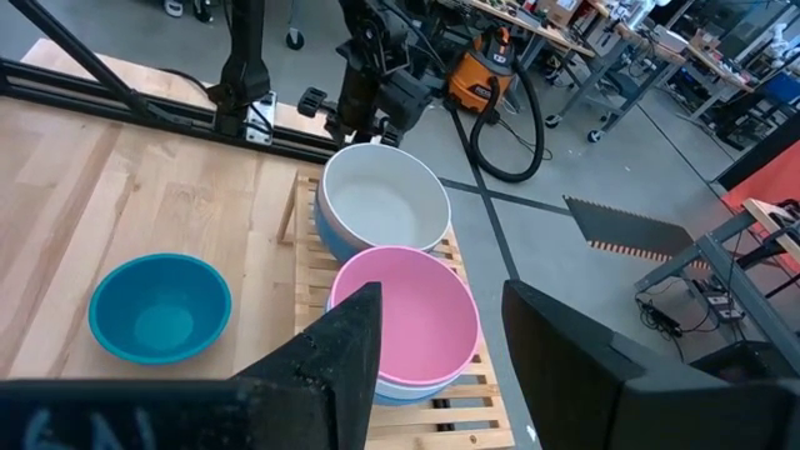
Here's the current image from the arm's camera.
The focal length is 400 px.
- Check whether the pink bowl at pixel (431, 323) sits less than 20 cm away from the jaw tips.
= No
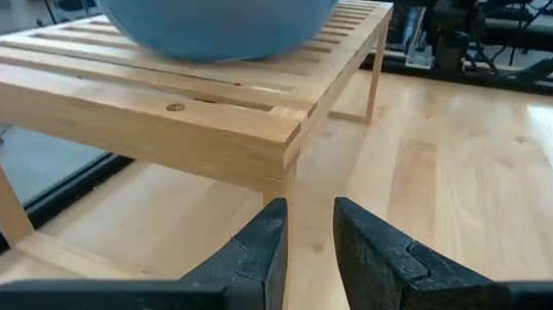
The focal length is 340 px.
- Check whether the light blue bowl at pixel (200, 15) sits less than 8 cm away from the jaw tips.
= No
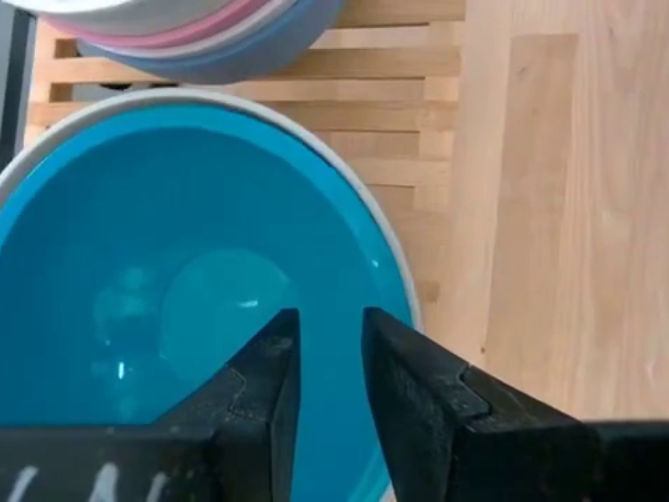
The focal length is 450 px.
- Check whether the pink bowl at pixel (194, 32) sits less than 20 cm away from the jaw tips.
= Yes
